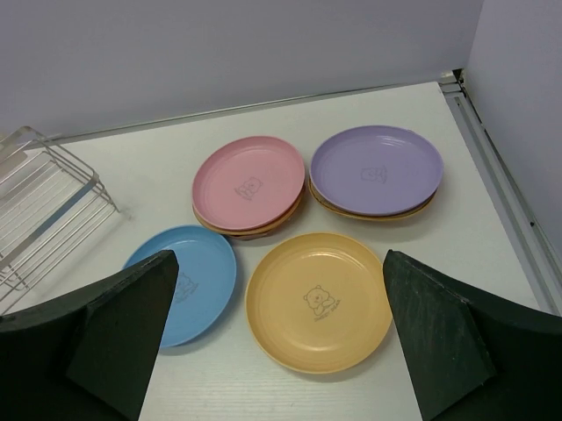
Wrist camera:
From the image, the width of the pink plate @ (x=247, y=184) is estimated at 19.4 centimetres.
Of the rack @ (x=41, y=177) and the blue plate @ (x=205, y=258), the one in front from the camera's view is the blue plate.
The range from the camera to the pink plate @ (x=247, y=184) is 60.1 centimetres.
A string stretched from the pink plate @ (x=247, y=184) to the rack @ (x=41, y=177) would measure 50.7 centimetres.
